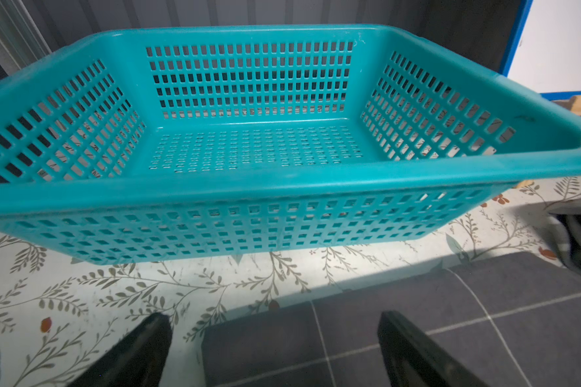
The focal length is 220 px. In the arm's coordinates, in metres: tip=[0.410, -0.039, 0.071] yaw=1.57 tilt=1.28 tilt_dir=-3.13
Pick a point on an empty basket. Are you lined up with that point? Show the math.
Empty basket: at (264, 191)
Spot straight below the gripper: (273, 350)
Gap right in the image ≈ -0.001 m
Gap up in the image ≈ 0.029 m
Image right, in the arm's axes = (cos(yaw), sin(yaw)) = (cos(1.57), sin(1.57)) = (0.001, 1.000)
Image up, in the arm's axes = (-sin(yaw), cos(yaw)) = (-1.000, 0.001)
Move = gap right * image right + gap up * image up = -0.001 * (0.001, 1.000) + 0.029 * (-1.000, 0.001) = (-0.029, -0.001) m
Goal = tip + move = (0.410, -0.039) + (-0.029, -0.001) = (0.381, -0.040) m
Length of the move = sqrt((-0.029)^2 + (-0.001)^2) = 0.029 m
Lined up (within 0.02 m)? 0.029 >= 0.02, so no
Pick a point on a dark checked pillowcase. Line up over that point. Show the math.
Dark checked pillowcase: at (469, 307)
Spot straight below the gripper: (273, 350)
Gap right in the image ≈ 0.121 m
Gap up in the image ≈ 0.020 m
Image right, in the arm's axes = (cos(yaw), sin(yaw)) = (cos(1.57), sin(1.57)) = (0.001, 1.000)
Image up, in the arm's axes = (-sin(yaw), cos(yaw)) = (-1.000, 0.001)
Move = gap right * image right + gap up * image up = 0.121 * (0.001, 1.000) + 0.020 * (-1.000, 0.001) = (-0.020, 0.121) m
Goal = tip + move = (0.410, -0.039) + (-0.020, 0.121) = (0.390, 0.082) m
Length of the move = sqrt((-0.020)^2 + 0.121^2) = 0.123 m
Lined up to begin with (within 0.02 m)? 0.123 >= 0.02, so no
